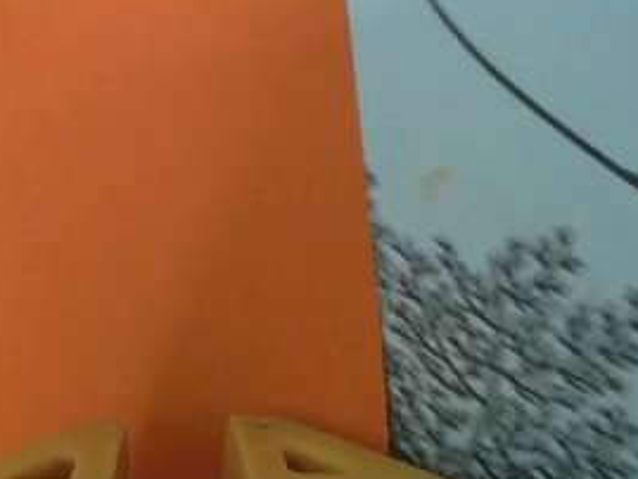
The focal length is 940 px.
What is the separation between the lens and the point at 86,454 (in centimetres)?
8.3

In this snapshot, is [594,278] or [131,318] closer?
[594,278]

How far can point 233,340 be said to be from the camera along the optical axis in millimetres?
92

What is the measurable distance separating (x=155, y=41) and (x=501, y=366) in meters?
0.041

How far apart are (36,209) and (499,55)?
49mm

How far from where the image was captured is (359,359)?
8.7 centimetres

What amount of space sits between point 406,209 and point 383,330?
12 mm

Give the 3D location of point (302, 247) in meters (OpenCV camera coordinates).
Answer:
(-0.002, 0.001, 0.086)

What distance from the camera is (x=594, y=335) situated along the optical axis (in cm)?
7.6

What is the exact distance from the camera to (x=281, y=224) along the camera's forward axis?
0.281ft

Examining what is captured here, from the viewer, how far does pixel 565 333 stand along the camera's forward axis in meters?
0.077

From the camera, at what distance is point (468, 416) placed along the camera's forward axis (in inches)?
3.29

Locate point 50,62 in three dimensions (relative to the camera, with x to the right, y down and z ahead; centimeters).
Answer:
(-2.6, -1.7, 8.7)

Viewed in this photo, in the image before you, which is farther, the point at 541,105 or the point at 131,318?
the point at 131,318

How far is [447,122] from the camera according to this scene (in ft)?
0.248

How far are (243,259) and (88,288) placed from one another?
0.018 metres

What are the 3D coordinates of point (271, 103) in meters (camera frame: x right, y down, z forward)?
(-0.004, -0.012, 0.082)

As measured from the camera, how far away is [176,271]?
91 millimetres
